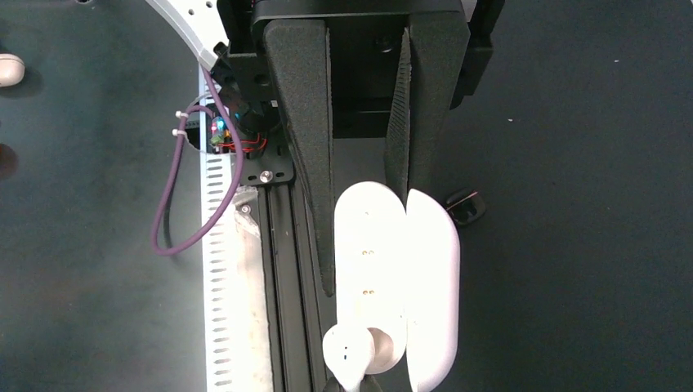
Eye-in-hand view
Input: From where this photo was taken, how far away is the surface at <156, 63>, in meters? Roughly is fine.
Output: 0.50 m
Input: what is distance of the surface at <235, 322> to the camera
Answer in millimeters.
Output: 396 mm
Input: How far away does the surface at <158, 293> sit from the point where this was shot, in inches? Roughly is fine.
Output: 16 in
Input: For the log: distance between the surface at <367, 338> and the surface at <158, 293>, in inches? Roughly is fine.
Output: 15 in
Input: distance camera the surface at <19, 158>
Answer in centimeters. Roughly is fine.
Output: 45 cm
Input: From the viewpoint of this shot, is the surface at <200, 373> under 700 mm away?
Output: Yep
